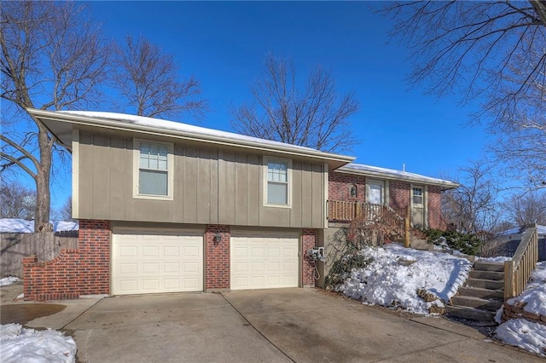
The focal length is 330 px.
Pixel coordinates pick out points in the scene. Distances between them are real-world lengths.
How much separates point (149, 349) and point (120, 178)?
189 inches

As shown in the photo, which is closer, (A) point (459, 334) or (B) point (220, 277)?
(A) point (459, 334)

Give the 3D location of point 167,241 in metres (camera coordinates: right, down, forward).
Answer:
(-2.85, 1.63, 9.06)

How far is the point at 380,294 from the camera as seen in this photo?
8312 mm

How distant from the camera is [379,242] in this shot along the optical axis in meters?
11.5

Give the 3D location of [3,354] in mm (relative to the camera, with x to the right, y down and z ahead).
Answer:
(-3091, 1984, 3846)

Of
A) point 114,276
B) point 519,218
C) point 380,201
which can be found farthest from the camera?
point 519,218

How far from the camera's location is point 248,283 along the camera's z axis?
9.88 m

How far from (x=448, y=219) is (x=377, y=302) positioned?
43.8 ft

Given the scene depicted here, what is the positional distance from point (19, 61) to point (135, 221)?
11576 mm

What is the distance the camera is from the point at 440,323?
655 centimetres

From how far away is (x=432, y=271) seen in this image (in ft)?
28.1

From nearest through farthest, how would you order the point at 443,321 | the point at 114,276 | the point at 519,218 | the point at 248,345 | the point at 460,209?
the point at 248,345
the point at 443,321
the point at 114,276
the point at 460,209
the point at 519,218

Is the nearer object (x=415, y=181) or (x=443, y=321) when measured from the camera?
(x=443, y=321)

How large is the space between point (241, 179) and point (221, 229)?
1.55 metres

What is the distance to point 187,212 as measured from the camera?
9.00m

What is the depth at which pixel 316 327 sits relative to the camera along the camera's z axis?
20.2 feet

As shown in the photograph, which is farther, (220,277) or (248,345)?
(220,277)

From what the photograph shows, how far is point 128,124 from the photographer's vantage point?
8.10m

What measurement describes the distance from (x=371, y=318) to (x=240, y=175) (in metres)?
5.10

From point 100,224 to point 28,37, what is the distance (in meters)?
11.5

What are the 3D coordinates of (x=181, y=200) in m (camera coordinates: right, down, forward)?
(-2.45, 0.51, 8.95)

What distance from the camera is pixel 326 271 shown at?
1036 centimetres
